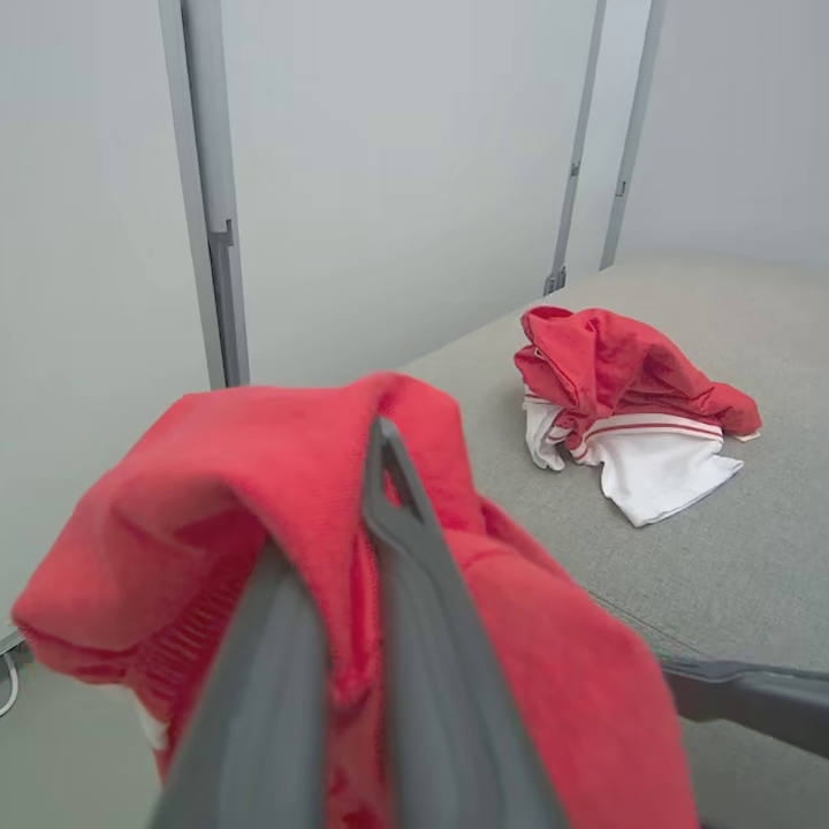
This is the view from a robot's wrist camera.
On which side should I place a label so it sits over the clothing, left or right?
right
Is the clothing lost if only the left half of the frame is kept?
yes
